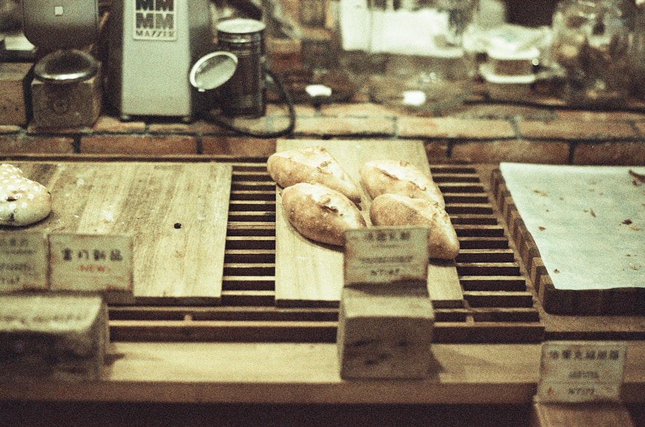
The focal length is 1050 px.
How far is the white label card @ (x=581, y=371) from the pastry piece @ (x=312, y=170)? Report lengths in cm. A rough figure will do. Around 42 cm.
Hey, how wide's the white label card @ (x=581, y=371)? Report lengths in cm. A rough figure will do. Around 9 cm.
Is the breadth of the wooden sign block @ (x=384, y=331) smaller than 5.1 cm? No.
